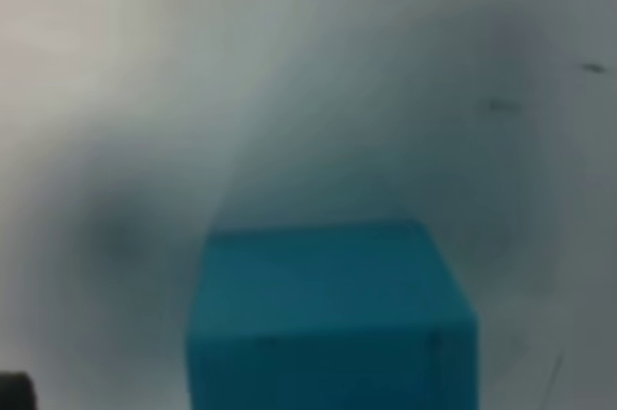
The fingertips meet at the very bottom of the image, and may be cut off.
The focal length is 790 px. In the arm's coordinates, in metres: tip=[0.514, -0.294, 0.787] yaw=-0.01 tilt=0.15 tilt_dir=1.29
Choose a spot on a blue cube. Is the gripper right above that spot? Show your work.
Blue cube: pixel (331, 348)
Going straight down, the gripper lands at: (337, 400)
Gap right in the picture ≈ -0.002 m
Gap up in the picture ≈ 0.014 m
Picture right, in the arm's axes = (cos(yaw), sin(yaw)) = (cos(-0.01), sin(-0.01)) = (1.000, -0.010)
Picture up, in the arm's axes = (-sin(yaw), cos(yaw)) = (0.010, 1.000)
Move = gap right × picture right + gap up × picture up = -0.002 × (1.000, -0.010) + 0.014 × (0.010, 1.000) = (-0.002, 0.014) m
Target = tip + move = (0.514, -0.294) + (-0.002, 0.014) = (0.512, -0.280) m
Length of the move = √((-0.002)² + 0.014²) = 0.014 m
Lined up (within 0.02 m)? 0.014 < 0.02, so yes
